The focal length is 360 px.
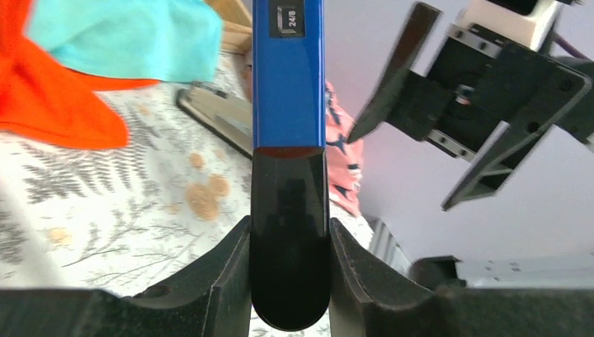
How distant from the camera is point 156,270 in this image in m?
0.301

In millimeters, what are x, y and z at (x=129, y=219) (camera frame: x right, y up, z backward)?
(-147, -44, -308)

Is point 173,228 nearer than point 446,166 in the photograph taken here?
Yes

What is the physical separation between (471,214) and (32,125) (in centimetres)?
74.1

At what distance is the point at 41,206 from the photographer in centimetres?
25.7

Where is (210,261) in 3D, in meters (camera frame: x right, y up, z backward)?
(-0.022, -0.024, -0.091)

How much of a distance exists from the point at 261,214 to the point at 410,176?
26.83 inches

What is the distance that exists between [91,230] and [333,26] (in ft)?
1.977

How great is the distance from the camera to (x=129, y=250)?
291mm

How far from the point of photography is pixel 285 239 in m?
0.118

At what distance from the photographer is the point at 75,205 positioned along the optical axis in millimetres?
277

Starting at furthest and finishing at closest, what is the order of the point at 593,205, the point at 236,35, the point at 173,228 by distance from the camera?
the point at 593,205, the point at 236,35, the point at 173,228

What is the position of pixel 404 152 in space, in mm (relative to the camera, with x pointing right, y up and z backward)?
(225, 33, -742)

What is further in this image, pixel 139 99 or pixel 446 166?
pixel 446 166

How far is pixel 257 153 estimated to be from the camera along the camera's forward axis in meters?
0.124

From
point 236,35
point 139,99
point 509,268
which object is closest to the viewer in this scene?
point 139,99

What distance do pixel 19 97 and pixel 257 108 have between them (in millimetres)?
238

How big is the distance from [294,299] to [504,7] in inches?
10.58

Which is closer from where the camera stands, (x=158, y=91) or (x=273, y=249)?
(x=273, y=249)

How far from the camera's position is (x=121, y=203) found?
31.0 cm

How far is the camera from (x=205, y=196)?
39.8cm

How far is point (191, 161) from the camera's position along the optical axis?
41.3cm

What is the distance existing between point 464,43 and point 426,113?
0.060 meters
